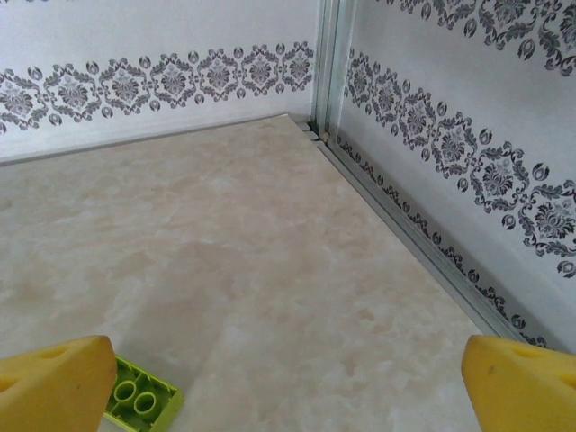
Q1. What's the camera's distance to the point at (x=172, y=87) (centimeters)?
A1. That's 46.5 cm.

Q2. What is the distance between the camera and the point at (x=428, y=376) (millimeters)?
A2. That's 259 mm.

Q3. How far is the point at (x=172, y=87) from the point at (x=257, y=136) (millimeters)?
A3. ~129 mm

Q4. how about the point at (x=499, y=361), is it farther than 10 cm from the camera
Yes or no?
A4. no

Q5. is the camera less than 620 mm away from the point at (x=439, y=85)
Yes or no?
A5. yes

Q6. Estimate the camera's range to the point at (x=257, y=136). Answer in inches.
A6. Depth: 19.7 in.

